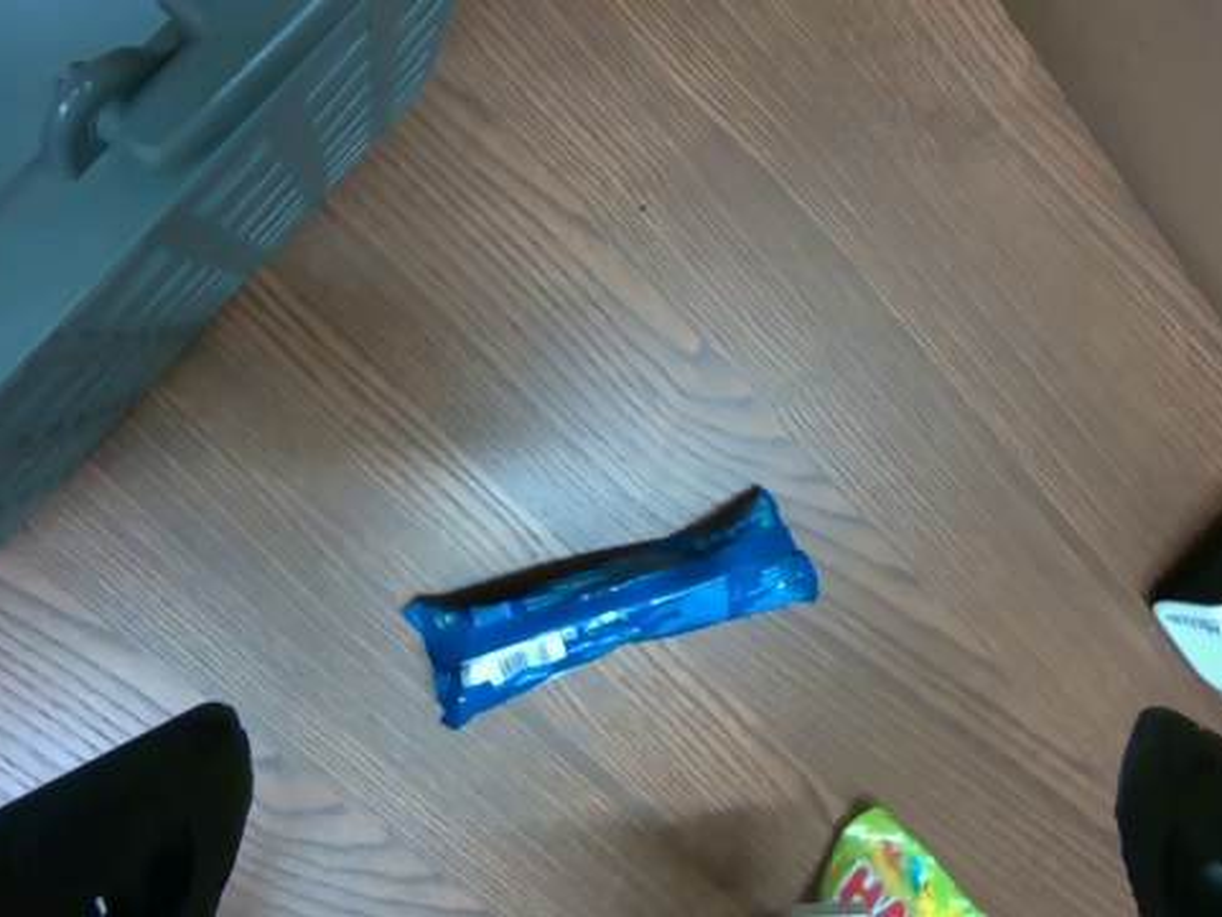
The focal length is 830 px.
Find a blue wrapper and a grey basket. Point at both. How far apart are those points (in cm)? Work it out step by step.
Blue wrapper: at (724, 571), depth ~ 40.2 cm
Grey basket: at (26, 314), depth ~ 16.1 cm
Difference in the image plane ~ 17.3 cm
Depth difference = 40.2 - 16.1 = 24.1 cm
Total distance = sqrt(difference in the image plane**2 + depth difference**2) = sqrt(17.3**2 + 24.1**2) = 29.7 cm
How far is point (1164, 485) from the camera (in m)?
0.51
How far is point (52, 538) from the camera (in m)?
0.35
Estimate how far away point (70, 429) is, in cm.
27.1
